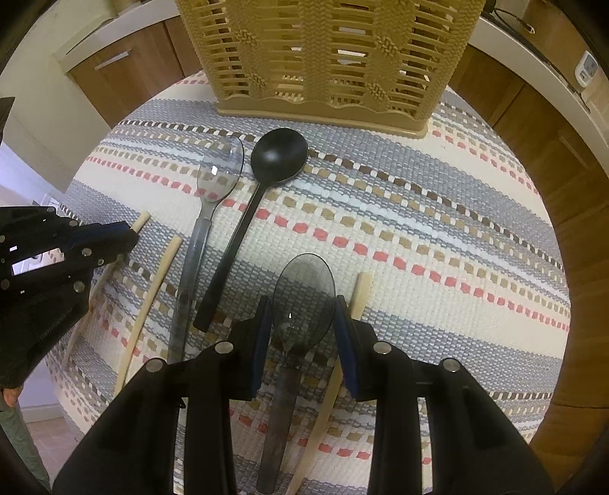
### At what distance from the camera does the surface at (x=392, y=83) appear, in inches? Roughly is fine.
around 5 in

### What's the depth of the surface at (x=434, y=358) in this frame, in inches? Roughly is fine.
around 5 in

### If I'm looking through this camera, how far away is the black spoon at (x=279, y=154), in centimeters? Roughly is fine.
around 14 cm

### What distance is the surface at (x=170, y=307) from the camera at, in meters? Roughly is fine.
around 0.14 m

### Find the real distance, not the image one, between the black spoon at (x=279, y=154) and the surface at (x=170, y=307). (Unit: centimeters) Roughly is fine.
around 13 cm

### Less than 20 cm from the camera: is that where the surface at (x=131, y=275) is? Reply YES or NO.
YES

